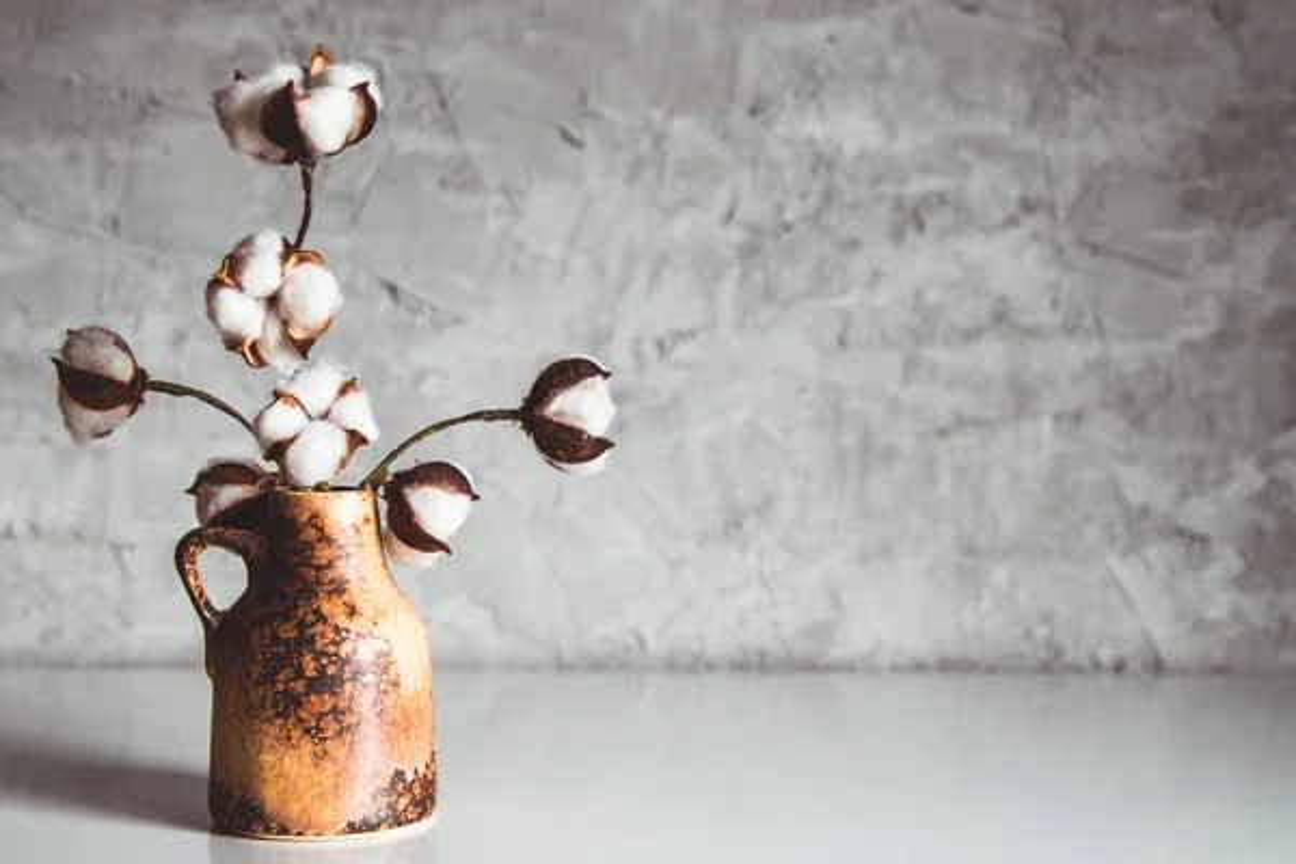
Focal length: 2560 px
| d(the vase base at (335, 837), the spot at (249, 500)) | 0.18 m |
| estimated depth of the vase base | 1.24 m |
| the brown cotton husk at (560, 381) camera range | 1.27 m |
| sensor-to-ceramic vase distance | 1.22 m |
